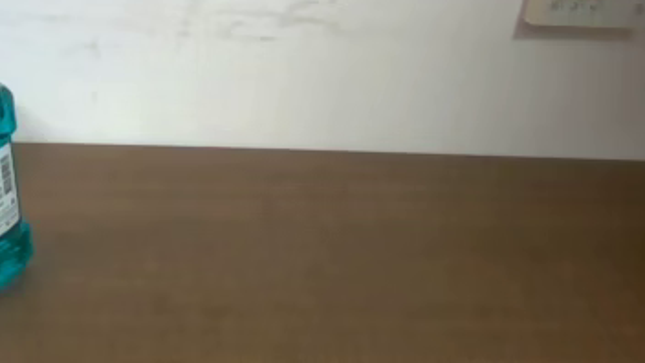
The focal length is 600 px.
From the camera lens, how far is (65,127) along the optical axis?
58.8cm

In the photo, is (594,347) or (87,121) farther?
(87,121)

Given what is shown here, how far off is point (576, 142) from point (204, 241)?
44.7cm

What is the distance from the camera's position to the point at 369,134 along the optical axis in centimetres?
65.3

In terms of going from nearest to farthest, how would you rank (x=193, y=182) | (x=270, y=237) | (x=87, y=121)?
1. (x=270, y=237)
2. (x=193, y=182)
3. (x=87, y=121)

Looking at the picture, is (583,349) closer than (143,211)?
Yes

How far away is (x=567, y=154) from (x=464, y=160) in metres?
0.120

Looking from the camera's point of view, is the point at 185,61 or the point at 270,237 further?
the point at 185,61

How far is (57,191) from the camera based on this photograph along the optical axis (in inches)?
19.61

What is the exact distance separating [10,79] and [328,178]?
0.332 m

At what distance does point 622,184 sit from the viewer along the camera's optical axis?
0.670 m

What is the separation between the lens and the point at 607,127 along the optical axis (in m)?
0.700

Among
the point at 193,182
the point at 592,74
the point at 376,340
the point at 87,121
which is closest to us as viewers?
the point at 376,340

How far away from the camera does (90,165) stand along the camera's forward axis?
0.551 m

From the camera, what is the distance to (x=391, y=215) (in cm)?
53.9

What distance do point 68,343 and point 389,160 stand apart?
1.323ft

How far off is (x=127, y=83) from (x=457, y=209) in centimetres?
33.9

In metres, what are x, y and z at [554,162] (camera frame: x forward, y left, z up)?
(0.702, -0.250, 0.020)

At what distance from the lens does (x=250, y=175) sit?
22.73 inches

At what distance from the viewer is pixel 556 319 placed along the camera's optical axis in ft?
1.417

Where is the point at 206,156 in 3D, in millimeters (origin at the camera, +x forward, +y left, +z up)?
(601, 120, 25)

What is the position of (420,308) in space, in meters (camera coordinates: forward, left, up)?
(0.421, -0.066, -0.088)

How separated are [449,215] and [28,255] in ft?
1.174
